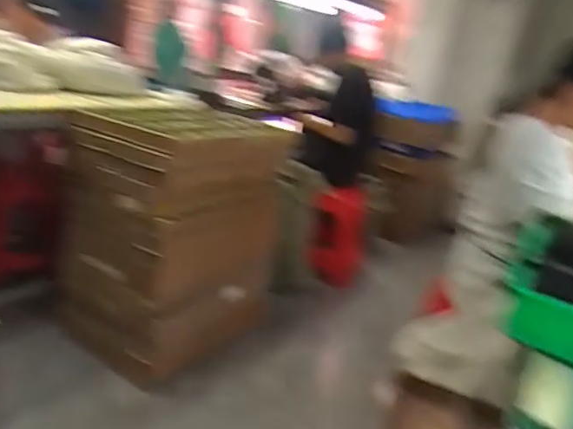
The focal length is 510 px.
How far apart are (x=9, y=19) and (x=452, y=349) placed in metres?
2.104

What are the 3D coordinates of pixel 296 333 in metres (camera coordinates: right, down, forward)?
(0.041, 0.520, 2.244)

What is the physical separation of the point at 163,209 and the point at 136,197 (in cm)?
9.0

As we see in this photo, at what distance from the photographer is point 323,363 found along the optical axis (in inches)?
83.48

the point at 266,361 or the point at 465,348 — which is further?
the point at 266,361

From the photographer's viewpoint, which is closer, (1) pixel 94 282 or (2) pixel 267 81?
(1) pixel 94 282

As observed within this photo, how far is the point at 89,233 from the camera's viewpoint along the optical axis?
162.7 cm

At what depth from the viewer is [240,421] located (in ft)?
4.785

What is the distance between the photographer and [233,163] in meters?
1.609

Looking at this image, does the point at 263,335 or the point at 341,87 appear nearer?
the point at 263,335

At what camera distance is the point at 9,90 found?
163.4 centimetres

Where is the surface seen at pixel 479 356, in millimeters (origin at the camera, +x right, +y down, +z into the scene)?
(494, 365, 1347)

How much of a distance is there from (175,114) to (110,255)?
54.5cm

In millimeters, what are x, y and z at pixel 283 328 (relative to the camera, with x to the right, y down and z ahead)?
(-15, 488, 2181)

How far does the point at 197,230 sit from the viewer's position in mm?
1548

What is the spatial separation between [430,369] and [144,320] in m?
0.839

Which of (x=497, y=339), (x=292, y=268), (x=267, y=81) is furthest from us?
(x=267, y=81)

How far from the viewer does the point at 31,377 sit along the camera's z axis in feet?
5.125

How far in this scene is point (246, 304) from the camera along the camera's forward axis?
1.943 metres

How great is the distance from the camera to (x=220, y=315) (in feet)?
5.922

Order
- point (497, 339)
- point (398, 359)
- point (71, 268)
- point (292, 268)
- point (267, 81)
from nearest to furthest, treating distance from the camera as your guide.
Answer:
point (497, 339), point (398, 359), point (71, 268), point (292, 268), point (267, 81)

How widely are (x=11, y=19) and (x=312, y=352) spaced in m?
1.881

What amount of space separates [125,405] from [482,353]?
101.3 cm
